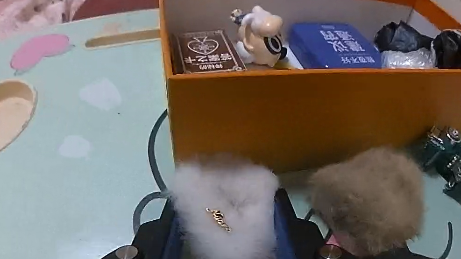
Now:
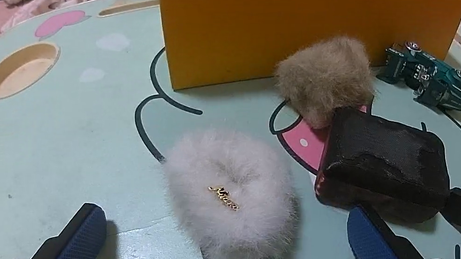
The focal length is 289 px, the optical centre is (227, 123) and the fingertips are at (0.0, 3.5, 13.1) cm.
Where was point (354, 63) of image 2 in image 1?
[412, 205]
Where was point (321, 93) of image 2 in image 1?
[368, 234]
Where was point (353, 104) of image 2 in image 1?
[397, 245]
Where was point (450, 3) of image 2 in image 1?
out of view
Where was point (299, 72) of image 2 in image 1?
[345, 202]
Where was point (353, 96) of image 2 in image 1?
[403, 240]
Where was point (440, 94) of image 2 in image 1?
out of view
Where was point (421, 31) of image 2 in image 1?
[459, 109]
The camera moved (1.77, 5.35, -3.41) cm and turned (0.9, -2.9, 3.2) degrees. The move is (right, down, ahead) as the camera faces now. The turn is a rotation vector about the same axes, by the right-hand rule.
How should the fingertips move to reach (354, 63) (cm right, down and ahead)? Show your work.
Match in image 1: (412, 205)
Lens distortion: too large to triangulate
Depth ≈ 11.7 cm
Right of the camera ≈ 5.6 cm
Down from the camera ≈ -2.7 cm
From the fingertips = (right, down, depth) - fingertips = (5.6, -2.7, 11.7) - (0.0, 3.5, 13.1) = (5.6, -6.2, -1.4) cm
Would closing now pinch that exact spot? no
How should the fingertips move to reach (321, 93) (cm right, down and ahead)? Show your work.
Match in image 1: (368, 234)
Lens distortion: too large to triangulate
Depth ≈ 12.3 cm
Right of the camera ≈ 4.2 cm
Down from the camera ≈ -1.4 cm
From the fingertips = (right, down, depth) - fingertips = (4.2, -1.4, 12.3) - (0.0, 3.5, 13.1) = (4.2, -4.9, -0.8) cm
Would closing now pinch that exact spot? no
